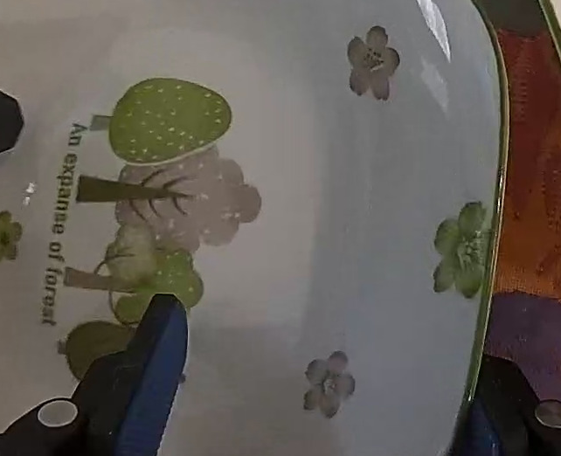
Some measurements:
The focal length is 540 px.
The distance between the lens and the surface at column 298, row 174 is 14 centimeters.
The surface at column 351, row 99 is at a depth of 13 centimeters.
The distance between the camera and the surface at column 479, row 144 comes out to 10 centimeters.
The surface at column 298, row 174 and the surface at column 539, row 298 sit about 7 centimeters from each other.
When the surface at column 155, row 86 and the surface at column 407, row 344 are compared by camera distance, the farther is the surface at column 155, row 86.
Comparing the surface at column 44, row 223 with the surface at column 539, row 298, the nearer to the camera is the surface at column 539, row 298.
